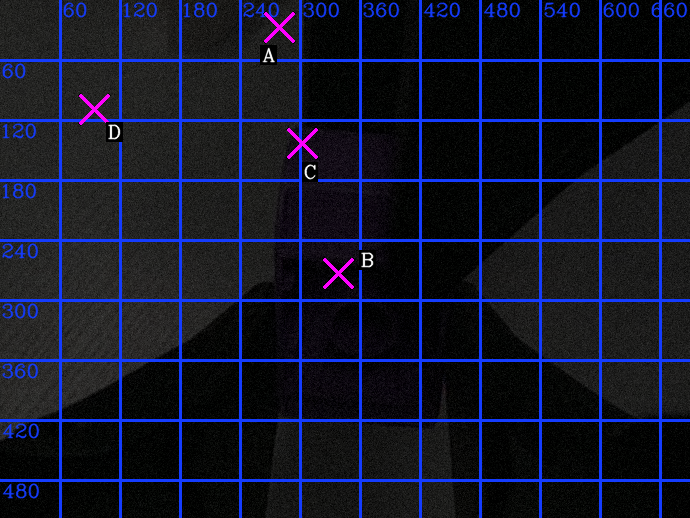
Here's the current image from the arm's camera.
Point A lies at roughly 374mm from the camera.
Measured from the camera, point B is 133mm away.
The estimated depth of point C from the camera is 129mm.
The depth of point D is 342mm.
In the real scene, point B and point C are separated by 25mm, point to point.
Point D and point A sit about 104mm from each other.
